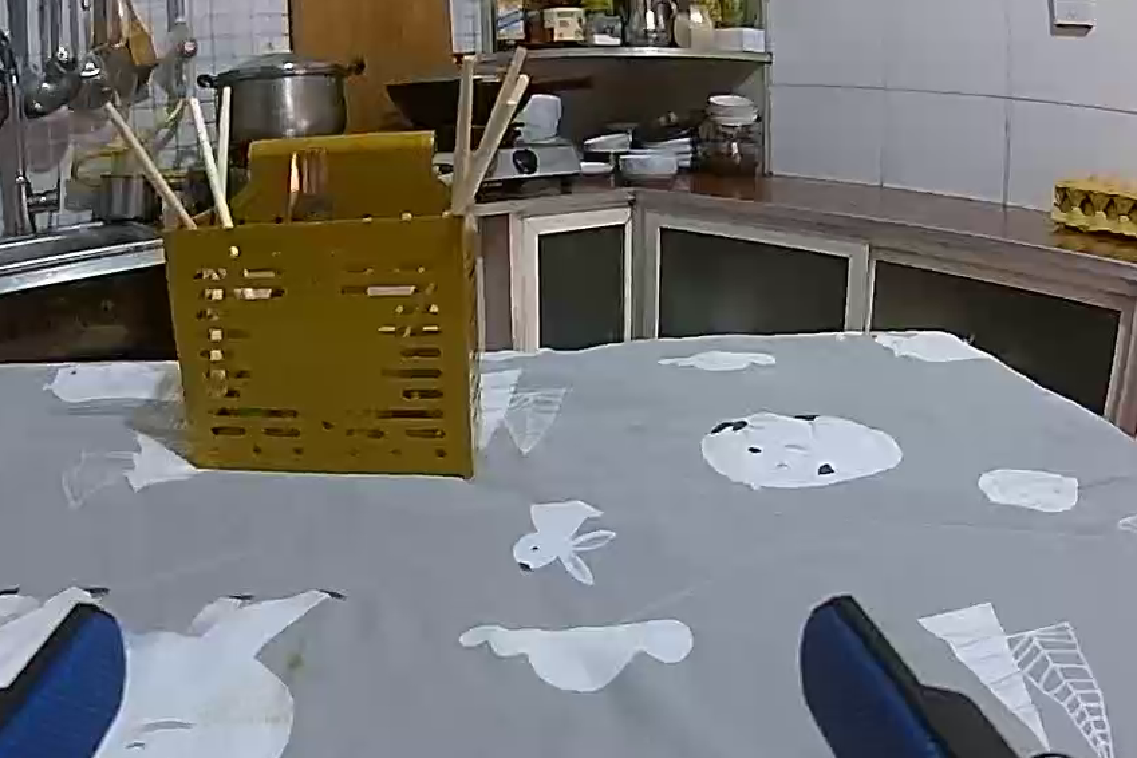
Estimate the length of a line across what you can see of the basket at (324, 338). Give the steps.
Real size ~ 15.0 cm
Edges: (178, 348), (473, 345)
Size in the image = sqrt((473 - 178)**2 + (348 - 345)**2) = 295 px
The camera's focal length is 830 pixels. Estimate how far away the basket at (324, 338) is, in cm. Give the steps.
Distance = focal length * real size / size in the image = 830 * 15.0 / 295 = 42.2 cm
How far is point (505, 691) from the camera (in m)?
0.249
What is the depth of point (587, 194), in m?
1.593
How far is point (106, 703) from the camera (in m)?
0.100
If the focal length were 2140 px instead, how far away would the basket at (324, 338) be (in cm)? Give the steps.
Distance = focal length * real size / size in the image = 2140 * 15.0 / 295 = 108.8 cm
